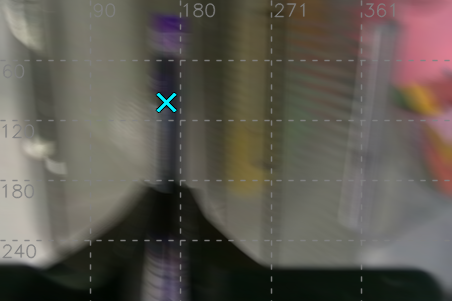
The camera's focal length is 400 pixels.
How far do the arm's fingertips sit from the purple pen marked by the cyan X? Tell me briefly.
That's about 1.5 inches.
